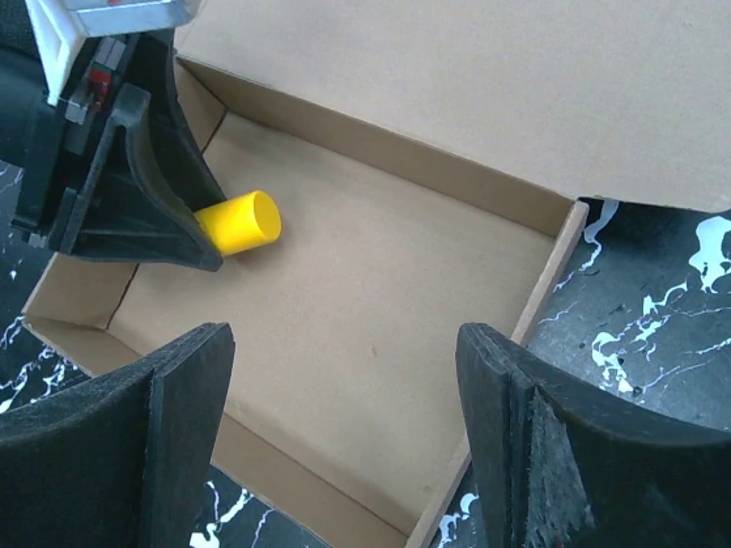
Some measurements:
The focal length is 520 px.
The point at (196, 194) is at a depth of 294 millimetres.
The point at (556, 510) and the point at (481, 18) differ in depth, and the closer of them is the point at (556, 510).
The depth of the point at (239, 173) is 353 millimetres.
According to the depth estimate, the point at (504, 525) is 108 millimetres from the camera.
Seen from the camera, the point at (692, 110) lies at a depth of 216 millimetres.
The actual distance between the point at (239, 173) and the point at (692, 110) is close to 264 millimetres.
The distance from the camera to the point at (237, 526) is 296 millimetres.
